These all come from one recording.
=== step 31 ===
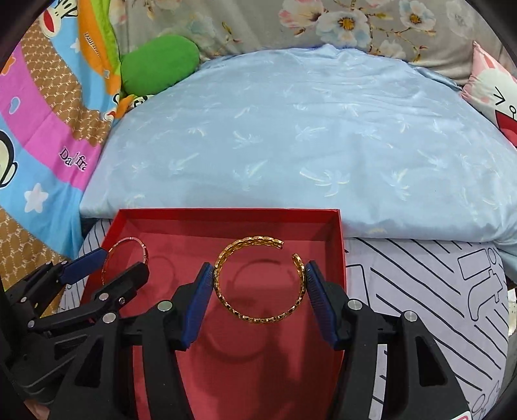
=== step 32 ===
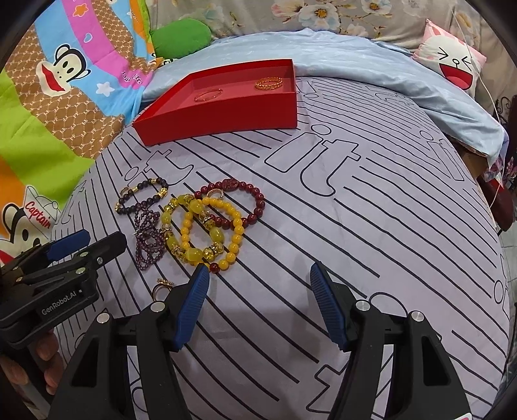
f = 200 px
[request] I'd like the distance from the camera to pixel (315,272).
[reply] 0.111 m
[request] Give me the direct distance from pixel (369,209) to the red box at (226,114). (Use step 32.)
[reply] 0.194 m
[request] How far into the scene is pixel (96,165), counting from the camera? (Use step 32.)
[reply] 0.285 m
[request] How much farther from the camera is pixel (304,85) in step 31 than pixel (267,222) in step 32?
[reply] 0.182 m
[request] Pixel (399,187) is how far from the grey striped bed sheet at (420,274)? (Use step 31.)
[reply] 0.089 m
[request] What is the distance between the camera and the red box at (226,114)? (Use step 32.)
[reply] 0.222 m
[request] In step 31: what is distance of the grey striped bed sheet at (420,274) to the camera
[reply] 0.140 m
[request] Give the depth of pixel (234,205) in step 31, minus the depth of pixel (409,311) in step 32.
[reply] 0.086 m
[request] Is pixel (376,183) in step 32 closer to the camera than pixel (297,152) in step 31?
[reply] yes
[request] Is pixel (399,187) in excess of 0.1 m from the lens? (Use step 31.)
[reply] yes
